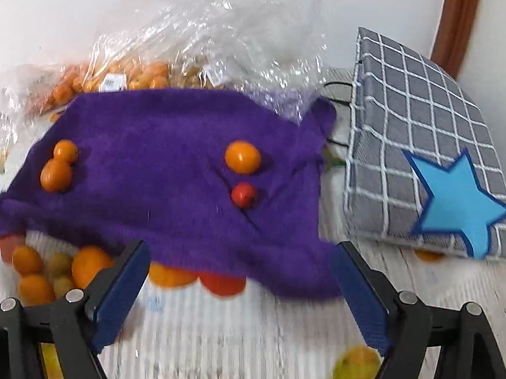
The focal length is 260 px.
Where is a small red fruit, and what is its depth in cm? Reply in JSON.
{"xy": [243, 195], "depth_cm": 22.2}
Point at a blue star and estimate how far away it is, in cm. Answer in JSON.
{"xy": [425, 161], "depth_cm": 24.4}
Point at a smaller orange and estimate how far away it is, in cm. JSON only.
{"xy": [65, 151], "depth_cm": 25.9}
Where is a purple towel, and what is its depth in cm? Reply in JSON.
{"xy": [161, 182], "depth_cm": 25.5}
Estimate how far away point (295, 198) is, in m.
0.223
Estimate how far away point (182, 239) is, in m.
0.180
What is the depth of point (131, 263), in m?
0.088
